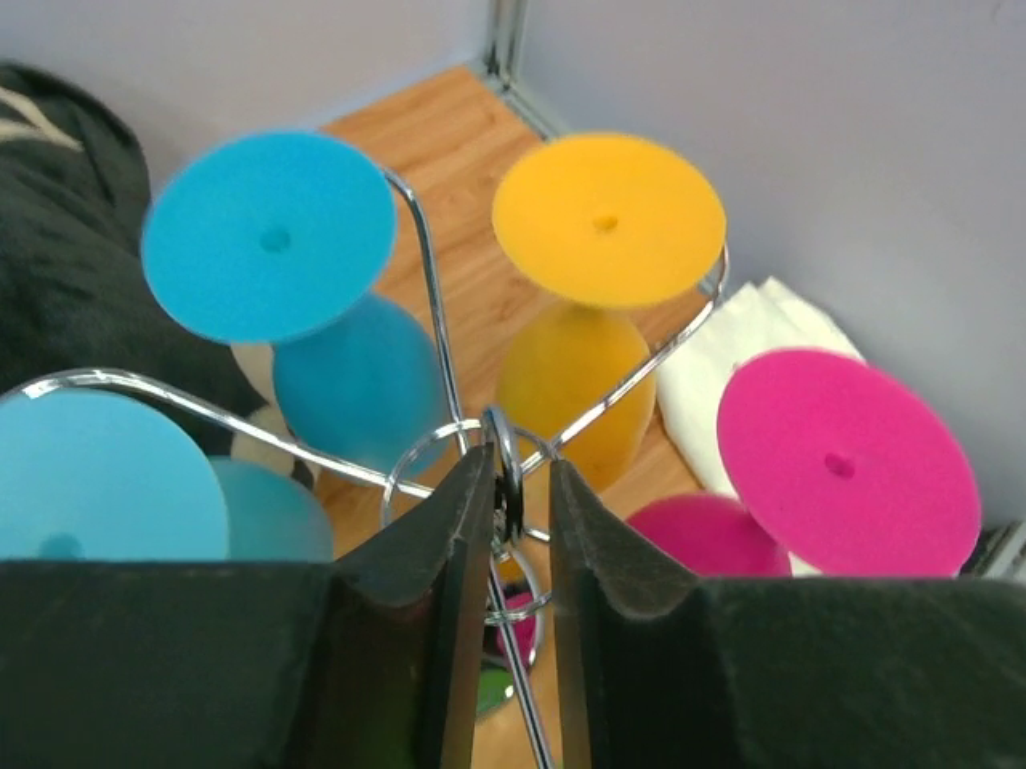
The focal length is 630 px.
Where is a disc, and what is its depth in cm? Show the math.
Location: (839, 460)
Edges: (723, 463), (967, 463)
Apparent size = 967 - 723 = 244 px
Real size ≈ 6.9 cm
Distance = focal length × real size / apparent size = 630 × 6.9 / 244 = 17.8 cm
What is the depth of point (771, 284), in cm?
59.8
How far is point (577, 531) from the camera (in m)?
0.10
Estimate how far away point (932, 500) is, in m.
0.17
